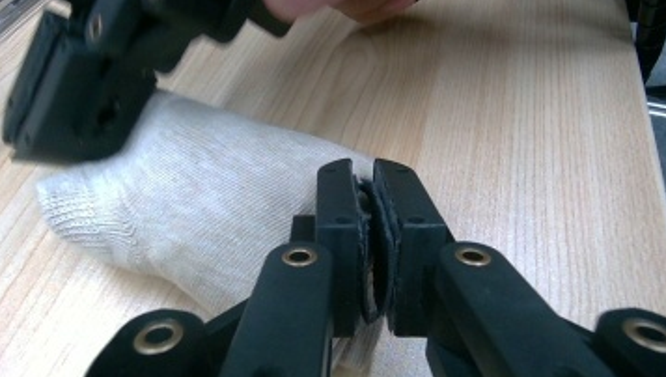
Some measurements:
Between the cream sock at (191,209) and the spot at pixel (263,90), what's closest to the camera? Tell me briefly.
the cream sock at (191,209)

Between the spot at pixel (45,13) and the spot at pixel (178,75), what's closest to the camera? Tell me briefly.
the spot at pixel (45,13)

Between the spot at pixel (68,153) and the spot at pixel (368,124), what's closest to the camera? Tell me briefly.
the spot at pixel (68,153)

Between the spot at pixel (597,189) and the spot at pixel (217,245), what's closest to the camera? Tell me briefly.
the spot at pixel (217,245)

Determine the distance from the cream sock at (191,209) to the spot at pixel (217,245). Use centimetres. Answer in a sentence.
I'd say 1.1 centimeters.

What is the direct line distance between the spot at pixel (68,153) and the spot at pixel (178,75), in centimetres? Answer in a sentence.
I get 7.4 centimeters.

